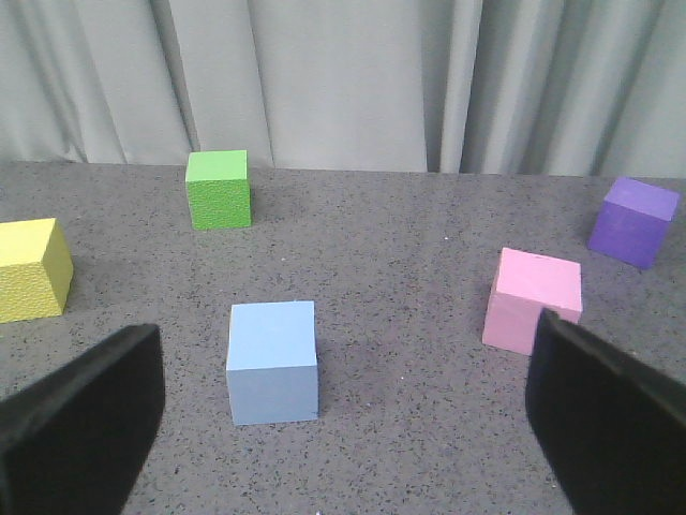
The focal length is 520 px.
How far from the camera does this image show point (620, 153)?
692 mm

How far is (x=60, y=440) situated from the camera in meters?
0.067

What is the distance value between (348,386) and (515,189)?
359 mm

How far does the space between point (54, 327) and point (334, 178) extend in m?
0.345

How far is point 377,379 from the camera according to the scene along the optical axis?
409 millimetres

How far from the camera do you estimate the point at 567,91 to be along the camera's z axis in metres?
0.639

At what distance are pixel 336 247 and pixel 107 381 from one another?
0.464 meters

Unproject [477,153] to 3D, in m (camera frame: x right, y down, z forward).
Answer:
(0.175, -0.104, 0.689)

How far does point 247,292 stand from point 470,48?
363mm

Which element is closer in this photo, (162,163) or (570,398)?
(570,398)

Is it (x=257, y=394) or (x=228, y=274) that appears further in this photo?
(x=228, y=274)

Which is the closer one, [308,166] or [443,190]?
[443,190]

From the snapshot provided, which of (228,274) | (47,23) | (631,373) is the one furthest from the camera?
(47,23)

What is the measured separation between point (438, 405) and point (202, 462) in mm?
171

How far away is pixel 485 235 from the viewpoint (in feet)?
1.851

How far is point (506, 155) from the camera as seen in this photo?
2.219 ft

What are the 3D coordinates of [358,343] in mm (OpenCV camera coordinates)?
(12, 92, 438)

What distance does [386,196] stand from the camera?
62.2 cm

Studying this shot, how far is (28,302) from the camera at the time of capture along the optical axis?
439 millimetres

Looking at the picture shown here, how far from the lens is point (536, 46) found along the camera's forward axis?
0.599 meters

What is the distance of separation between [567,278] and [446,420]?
0.148 m

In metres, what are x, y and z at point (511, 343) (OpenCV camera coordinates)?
(0.137, 0.090, 0.429)

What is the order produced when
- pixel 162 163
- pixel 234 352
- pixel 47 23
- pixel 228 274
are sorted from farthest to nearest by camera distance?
pixel 162 163 → pixel 47 23 → pixel 228 274 → pixel 234 352
